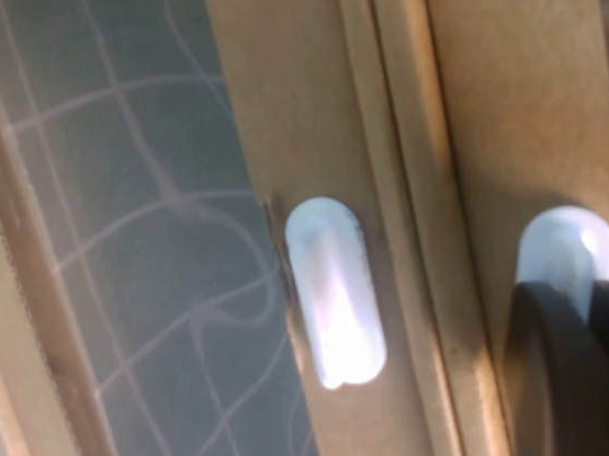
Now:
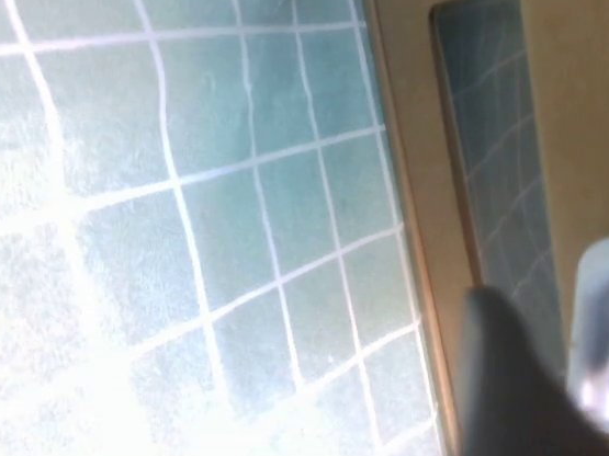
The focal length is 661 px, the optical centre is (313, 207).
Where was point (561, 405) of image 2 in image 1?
on the gripper
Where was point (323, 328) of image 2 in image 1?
out of view
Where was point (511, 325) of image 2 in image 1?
on the gripper
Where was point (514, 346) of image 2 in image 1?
on the gripper
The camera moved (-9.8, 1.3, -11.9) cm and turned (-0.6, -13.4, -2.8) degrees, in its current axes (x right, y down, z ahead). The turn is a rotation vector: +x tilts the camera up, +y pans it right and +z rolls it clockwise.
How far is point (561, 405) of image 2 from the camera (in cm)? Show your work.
In image 1: it moves with the camera, so can't triangulate
Depth by eye ~ 7.0 cm
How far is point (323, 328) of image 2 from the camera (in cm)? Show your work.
In image 1: out of view, so can't triangulate
Depth by eye ~ 28.2 cm
